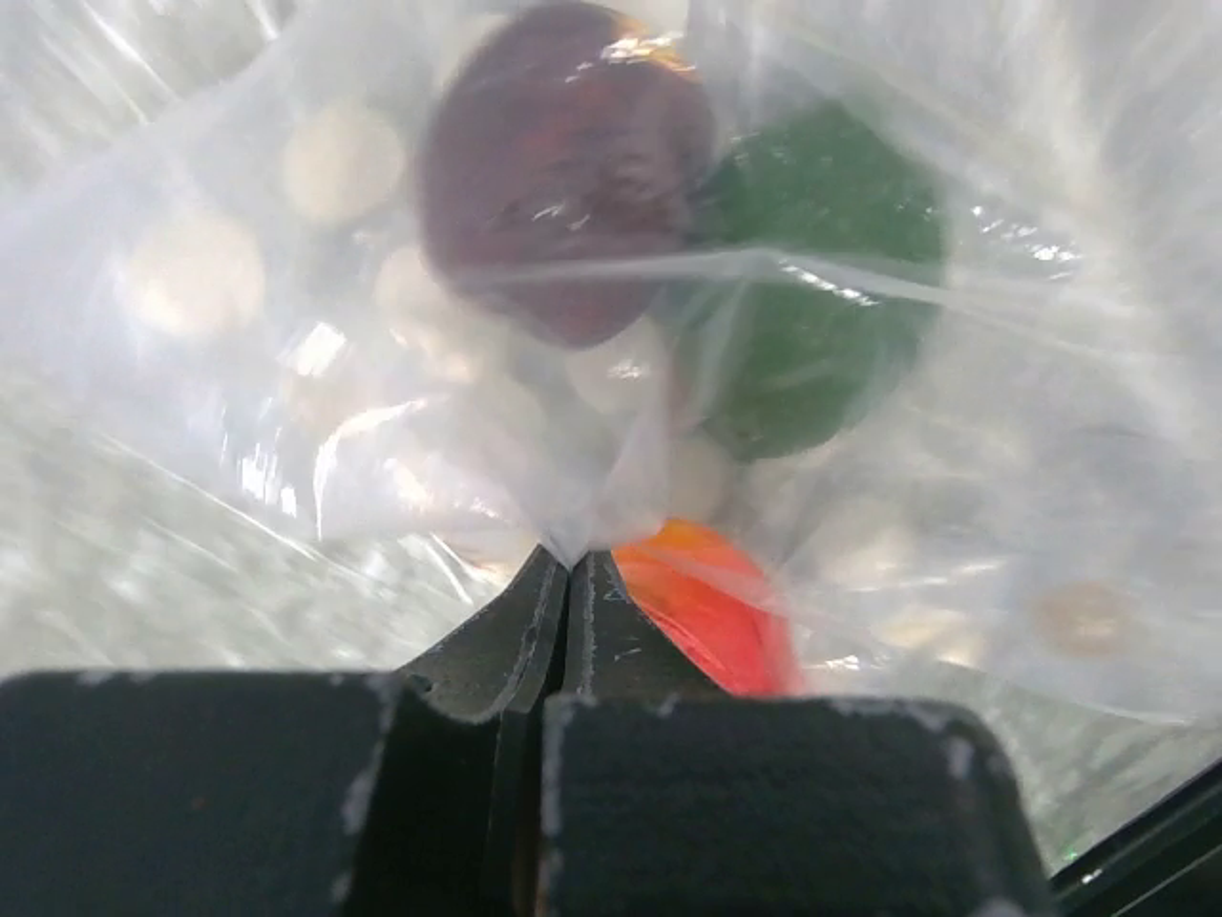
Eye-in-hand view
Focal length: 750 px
[INFO] the dull maroon ball breadth: 7.8 cm
[INFO] camera-to-pebbled green fruit near (x=791, y=362) distance: 22.0 cm
[INFO] the dull maroon ball distance to camera: 20.1 cm
